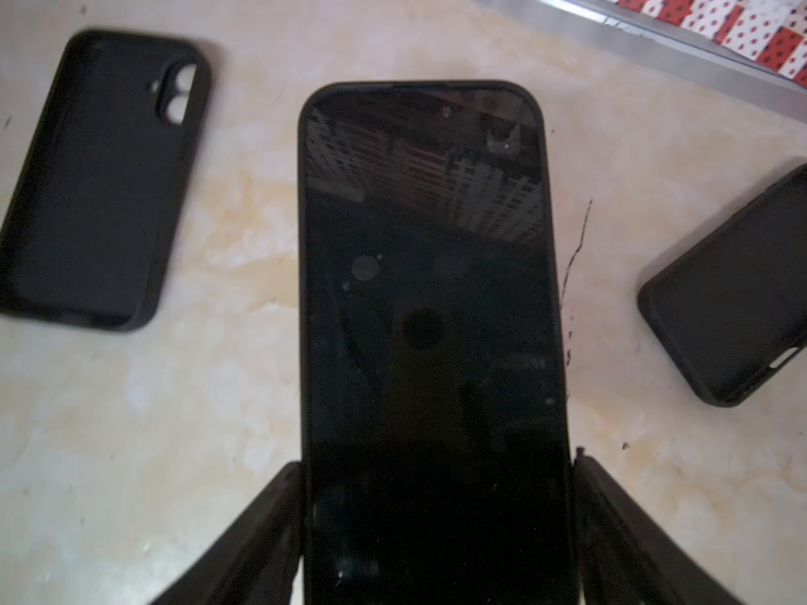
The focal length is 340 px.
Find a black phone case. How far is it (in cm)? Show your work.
Position in the image: (81, 253)
Endpoints: (63, 322), (134, 34)
Size in the image = √((134 - 63)² + (322 - 34)²) = 297 px
Physical size ≈ 15.1 cm
Depth = focal length × physical size / size in the image = 340 × 15.1 / 297 = 17.3 cm
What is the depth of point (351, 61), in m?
0.201
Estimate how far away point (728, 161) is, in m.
0.211
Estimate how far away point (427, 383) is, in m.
0.088
